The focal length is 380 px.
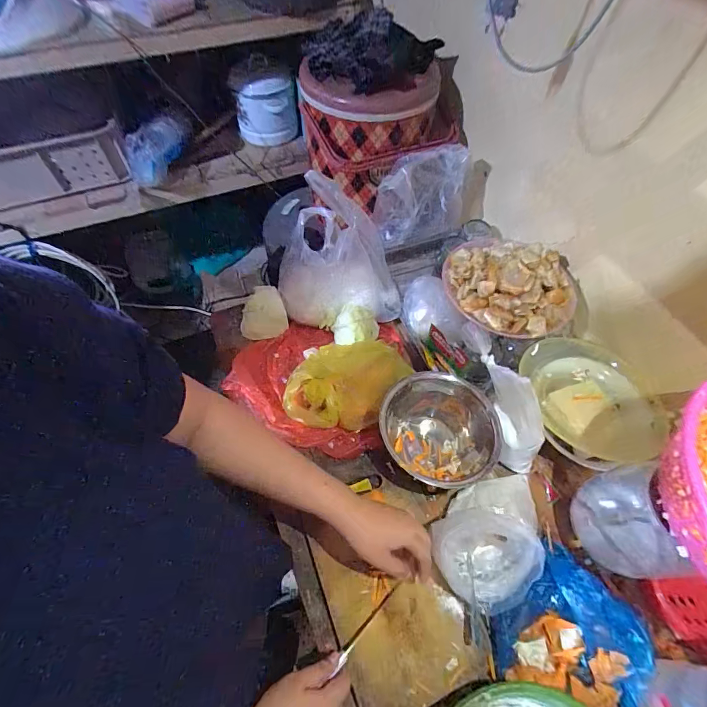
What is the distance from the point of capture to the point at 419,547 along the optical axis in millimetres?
456

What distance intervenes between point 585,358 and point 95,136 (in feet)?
4.23

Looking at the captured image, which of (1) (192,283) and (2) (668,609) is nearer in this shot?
(2) (668,609)

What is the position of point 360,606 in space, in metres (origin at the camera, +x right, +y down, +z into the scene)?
(0.010, 0.332, 0.501)

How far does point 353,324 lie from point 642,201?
1.536 ft

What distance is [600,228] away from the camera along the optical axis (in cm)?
62.3

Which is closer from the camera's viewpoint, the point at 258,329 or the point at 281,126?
the point at 258,329

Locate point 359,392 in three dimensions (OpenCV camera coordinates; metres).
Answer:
(0.010, 0.062, 0.610)

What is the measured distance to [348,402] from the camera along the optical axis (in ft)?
1.99

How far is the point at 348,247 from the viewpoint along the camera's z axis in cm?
61.6

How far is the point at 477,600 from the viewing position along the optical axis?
19.42 inches

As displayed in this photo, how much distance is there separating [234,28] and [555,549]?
1.30 metres

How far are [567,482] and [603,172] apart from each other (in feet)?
1.62

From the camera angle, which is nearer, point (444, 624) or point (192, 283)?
point (444, 624)

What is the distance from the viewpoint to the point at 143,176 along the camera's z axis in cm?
111.3

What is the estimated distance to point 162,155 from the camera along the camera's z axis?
1089 mm

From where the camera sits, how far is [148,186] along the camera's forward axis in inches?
42.86

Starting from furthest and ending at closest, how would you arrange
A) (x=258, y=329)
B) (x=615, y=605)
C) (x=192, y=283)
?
(x=192, y=283)
(x=258, y=329)
(x=615, y=605)

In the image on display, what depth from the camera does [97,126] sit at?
105.2cm

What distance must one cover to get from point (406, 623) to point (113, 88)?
136.1 cm

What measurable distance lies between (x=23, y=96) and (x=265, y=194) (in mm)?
635

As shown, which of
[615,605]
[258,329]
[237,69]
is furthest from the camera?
[237,69]

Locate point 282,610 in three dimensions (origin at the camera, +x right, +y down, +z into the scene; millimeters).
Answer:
(-92, 335, 498)
